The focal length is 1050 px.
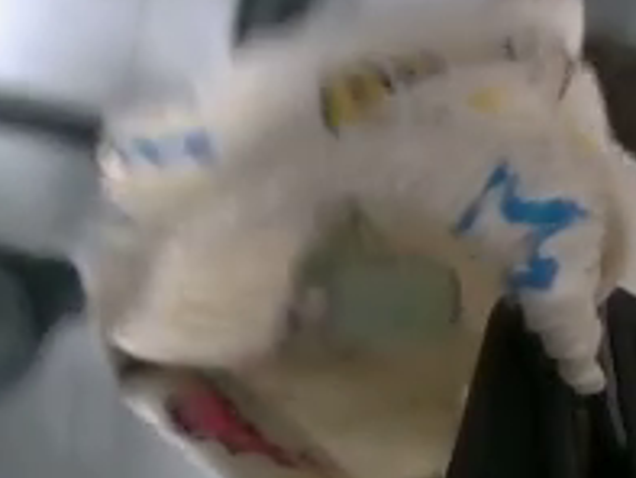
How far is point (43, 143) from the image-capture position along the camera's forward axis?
2.079 ft

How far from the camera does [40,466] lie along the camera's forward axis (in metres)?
0.631

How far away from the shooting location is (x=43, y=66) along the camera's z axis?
63.6 cm

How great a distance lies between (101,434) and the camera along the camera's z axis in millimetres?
637

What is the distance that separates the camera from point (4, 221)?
0.632 meters

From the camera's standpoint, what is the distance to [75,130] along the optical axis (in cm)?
63.8

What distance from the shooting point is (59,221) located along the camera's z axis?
63.6 centimetres

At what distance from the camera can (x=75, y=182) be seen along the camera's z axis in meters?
0.642

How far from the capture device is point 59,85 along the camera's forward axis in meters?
0.637
